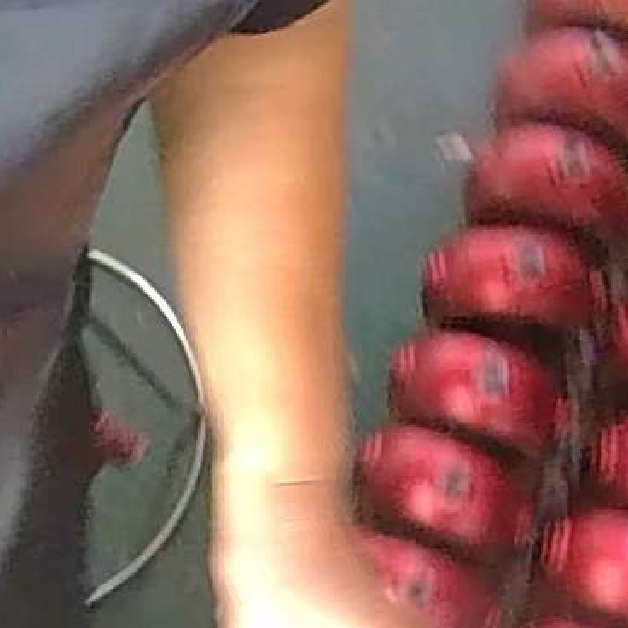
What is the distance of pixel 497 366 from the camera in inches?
28.59

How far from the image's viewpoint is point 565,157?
2.497 feet

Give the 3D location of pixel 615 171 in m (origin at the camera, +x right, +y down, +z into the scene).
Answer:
(0.239, -0.112, 0.809)

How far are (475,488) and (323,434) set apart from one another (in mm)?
336

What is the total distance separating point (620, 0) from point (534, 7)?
9.3cm

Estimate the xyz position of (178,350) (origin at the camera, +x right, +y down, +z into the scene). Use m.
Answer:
(-0.133, 0.037, 0.997)

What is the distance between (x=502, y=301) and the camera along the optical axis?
76.2cm

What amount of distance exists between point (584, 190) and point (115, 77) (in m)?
0.60

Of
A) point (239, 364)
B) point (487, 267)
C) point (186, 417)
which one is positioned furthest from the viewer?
point (186, 417)

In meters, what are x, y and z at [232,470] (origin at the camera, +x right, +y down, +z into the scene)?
(-0.031, 0.061, 0.389)

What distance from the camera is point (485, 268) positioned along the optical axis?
2.506ft

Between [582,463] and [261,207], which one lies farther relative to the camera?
[582,463]

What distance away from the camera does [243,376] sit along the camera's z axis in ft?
1.30

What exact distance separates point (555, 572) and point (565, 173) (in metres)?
0.30

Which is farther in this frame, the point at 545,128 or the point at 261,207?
the point at 545,128

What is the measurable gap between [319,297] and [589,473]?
0.45 metres

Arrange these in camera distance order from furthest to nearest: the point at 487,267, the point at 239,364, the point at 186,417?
the point at 186,417
the point at 487,267
the point at 239,364

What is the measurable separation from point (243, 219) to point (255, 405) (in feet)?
0.24

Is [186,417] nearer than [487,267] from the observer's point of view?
No

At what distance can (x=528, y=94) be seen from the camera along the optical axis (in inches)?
34.07

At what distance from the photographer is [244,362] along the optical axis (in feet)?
1.30

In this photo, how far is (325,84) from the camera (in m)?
0.42

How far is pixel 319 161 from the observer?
412 millimetres
